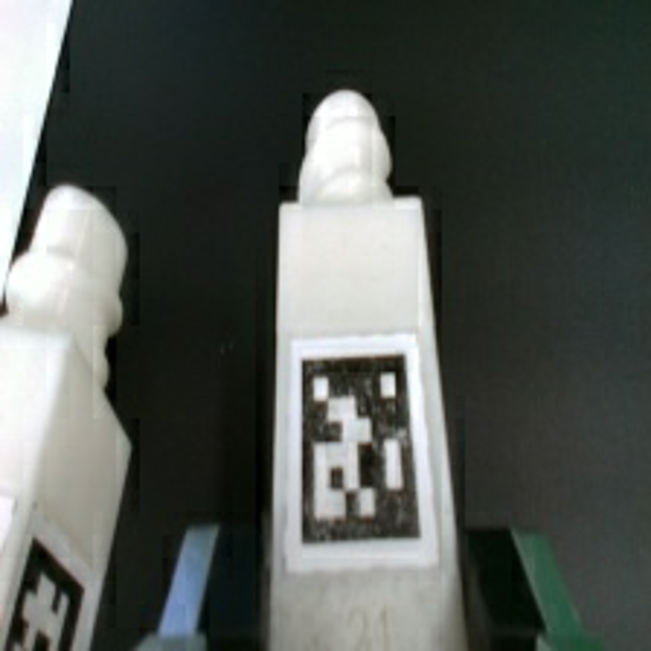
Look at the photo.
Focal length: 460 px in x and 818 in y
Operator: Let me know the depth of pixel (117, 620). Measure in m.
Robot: Approx. 0.106 metres
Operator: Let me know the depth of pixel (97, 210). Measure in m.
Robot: Approx. 0.118 metres
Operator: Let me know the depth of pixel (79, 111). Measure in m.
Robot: Approx. 0.160 metres
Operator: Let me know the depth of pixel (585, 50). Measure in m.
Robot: Approx. 0.163 metres
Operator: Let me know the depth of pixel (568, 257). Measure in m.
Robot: Approx. 0.135 metres
